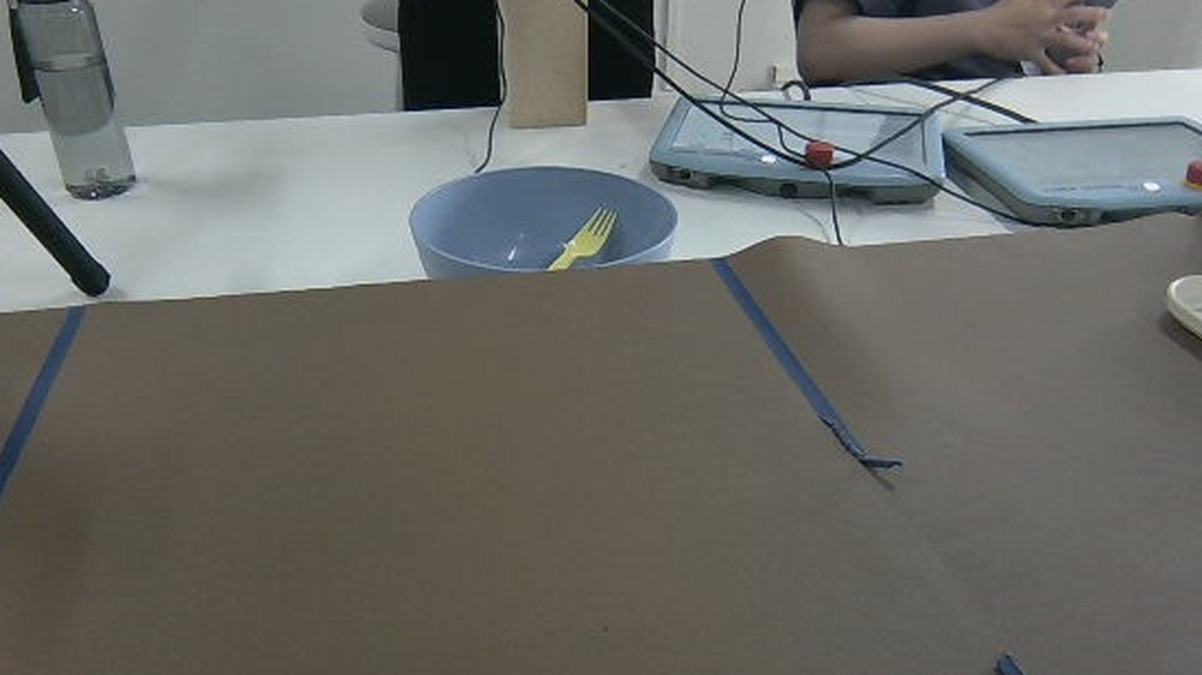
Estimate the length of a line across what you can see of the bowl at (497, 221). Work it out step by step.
True span: about 19.3 cm
Opposite edges: (412, 230), (671, 207)
Span in the image = sqrt((671 - 412)^2 + (230 - 207)^2) = 260 px
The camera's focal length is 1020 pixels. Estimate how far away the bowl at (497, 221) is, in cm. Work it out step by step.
Depth = focal length * true span / span in the image = 1020 * 19.3 / 260 = 75.7 cm
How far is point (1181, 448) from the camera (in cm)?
49.7
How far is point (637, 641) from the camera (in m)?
0.391
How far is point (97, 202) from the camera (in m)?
0.995
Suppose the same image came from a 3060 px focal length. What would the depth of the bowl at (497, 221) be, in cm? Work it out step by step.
Depth = focal length * true span / span in the image = 3060 * 19.3 / 260 = 227.1 cm
